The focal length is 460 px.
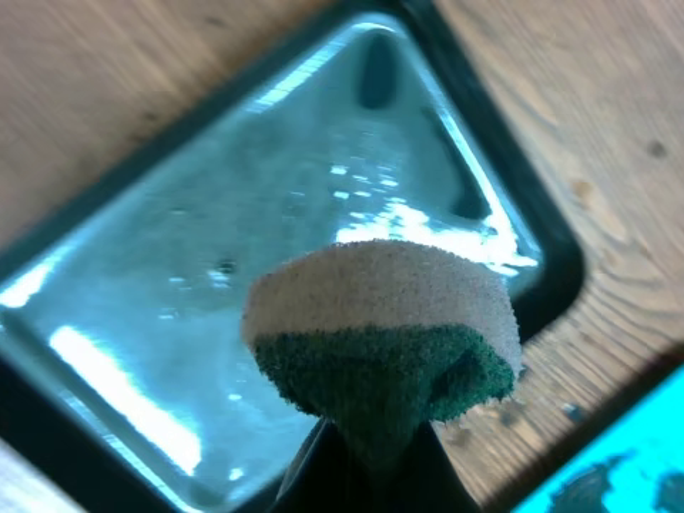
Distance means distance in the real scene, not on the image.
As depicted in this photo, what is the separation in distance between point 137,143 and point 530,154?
0.675 ft

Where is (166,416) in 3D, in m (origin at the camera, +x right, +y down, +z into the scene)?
(-0.095, 0.087, 0.256)

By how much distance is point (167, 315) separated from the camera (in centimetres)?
24.5

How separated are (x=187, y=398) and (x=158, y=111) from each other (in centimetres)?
14.9

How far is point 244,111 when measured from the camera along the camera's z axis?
0.744 feet

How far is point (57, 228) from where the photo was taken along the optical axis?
8.82 inches

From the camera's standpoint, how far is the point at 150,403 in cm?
25.3

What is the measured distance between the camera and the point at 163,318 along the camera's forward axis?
0.803 feet

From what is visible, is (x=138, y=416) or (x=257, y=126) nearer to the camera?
(x=257, y=126)

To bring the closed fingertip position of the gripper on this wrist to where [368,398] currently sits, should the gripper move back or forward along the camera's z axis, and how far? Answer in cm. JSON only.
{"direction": "back", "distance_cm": 2.2}

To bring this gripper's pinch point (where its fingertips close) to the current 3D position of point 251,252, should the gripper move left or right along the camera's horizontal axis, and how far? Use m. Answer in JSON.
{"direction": "left", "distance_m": 0.052}

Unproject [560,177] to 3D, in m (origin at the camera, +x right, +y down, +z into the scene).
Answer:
(0.125, -0.045, 0.256)

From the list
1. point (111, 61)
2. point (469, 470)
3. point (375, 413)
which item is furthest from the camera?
point (469, 470)

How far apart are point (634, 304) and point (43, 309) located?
33.4 cm

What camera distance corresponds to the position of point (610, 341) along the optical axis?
28.1 cm

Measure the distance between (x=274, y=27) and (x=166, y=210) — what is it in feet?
0.339

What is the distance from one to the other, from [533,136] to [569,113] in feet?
0.079

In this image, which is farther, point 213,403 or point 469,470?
point 469,470

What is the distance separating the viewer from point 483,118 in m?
0.223

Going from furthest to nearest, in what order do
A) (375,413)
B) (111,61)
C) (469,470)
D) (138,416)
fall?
1. (469,470)
2. (138,416)
3. (111,61)
4. (375,413)

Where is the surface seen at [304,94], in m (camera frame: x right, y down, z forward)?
(-0.018, -0.079, 0.229)

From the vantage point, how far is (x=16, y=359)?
239 mm

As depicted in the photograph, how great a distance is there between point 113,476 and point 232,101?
201mm

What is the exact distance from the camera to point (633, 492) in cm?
30.4

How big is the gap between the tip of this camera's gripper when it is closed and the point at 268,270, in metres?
0.159

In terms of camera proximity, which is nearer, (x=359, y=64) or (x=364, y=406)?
(x=364, y=406)

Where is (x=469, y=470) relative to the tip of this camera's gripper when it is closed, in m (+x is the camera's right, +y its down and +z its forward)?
(0.076, 0.104, 0.195)
